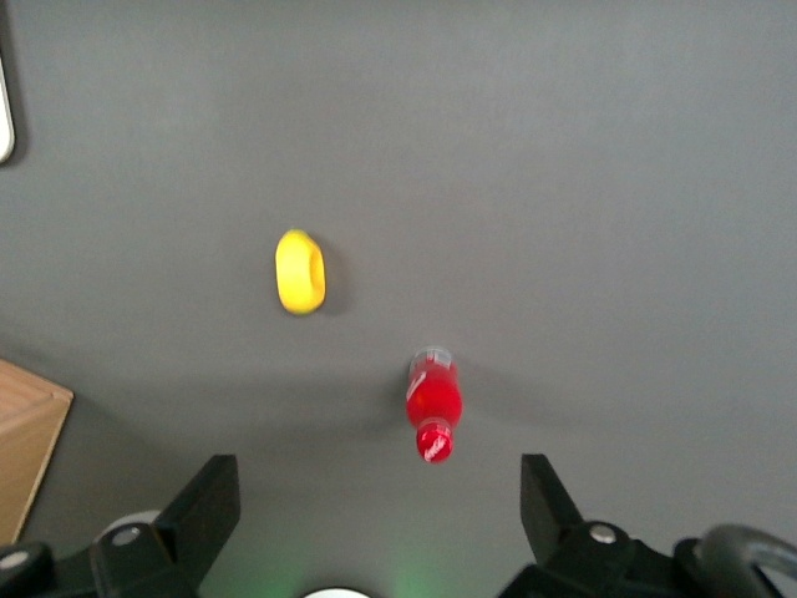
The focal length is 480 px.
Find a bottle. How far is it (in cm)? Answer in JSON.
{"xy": [432, 395], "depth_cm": 41.1}
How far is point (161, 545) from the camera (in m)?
0.098
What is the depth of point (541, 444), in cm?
56.0
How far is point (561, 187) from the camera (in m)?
0.509
